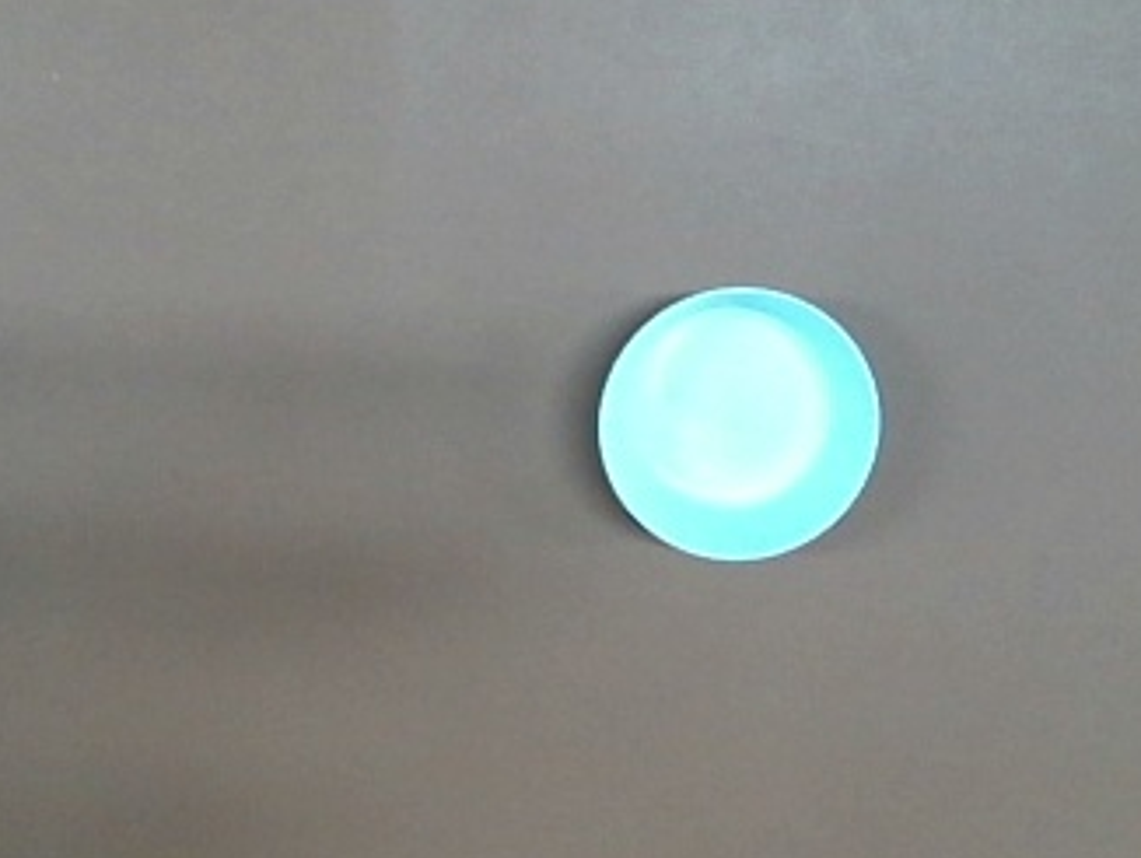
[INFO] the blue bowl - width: 12 centimetres
